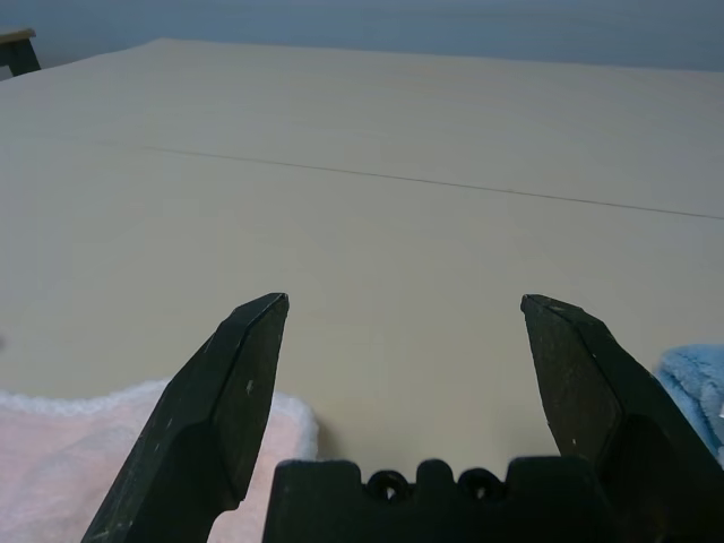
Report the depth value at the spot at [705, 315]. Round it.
26 cm
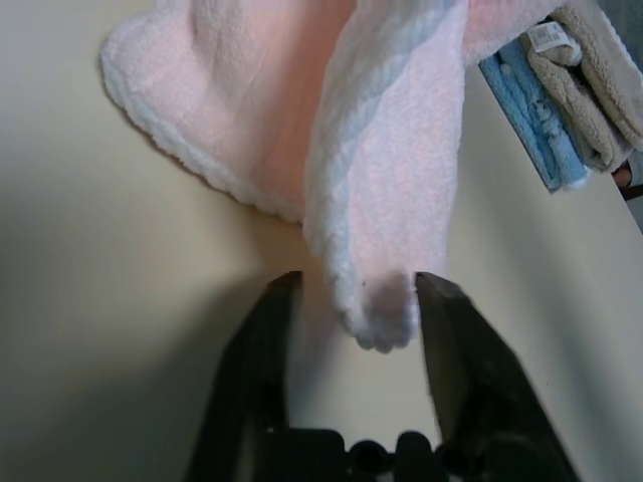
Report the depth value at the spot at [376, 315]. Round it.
11 cm
